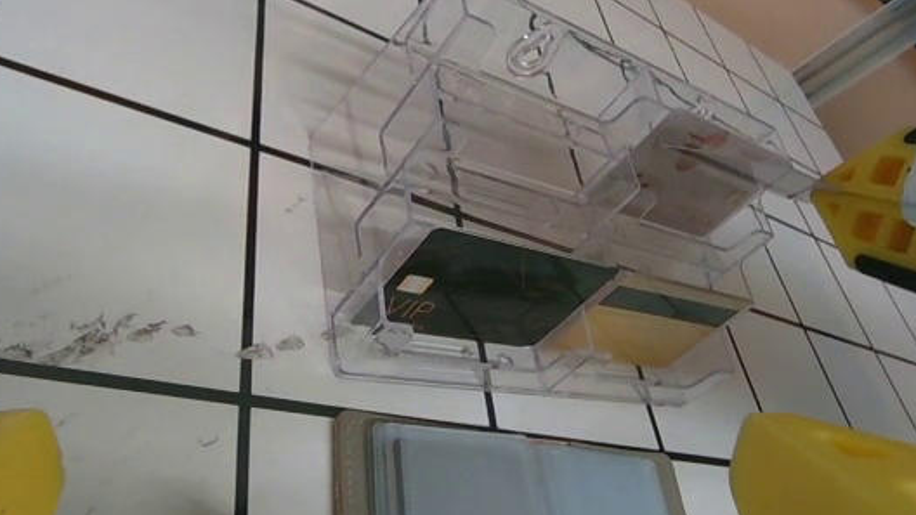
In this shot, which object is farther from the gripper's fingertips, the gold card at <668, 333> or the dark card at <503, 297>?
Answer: gold card
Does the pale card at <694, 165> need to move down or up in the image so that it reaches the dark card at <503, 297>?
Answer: down
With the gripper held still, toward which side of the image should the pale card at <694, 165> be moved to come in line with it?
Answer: left
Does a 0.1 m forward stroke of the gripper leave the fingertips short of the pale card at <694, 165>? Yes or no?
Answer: yes
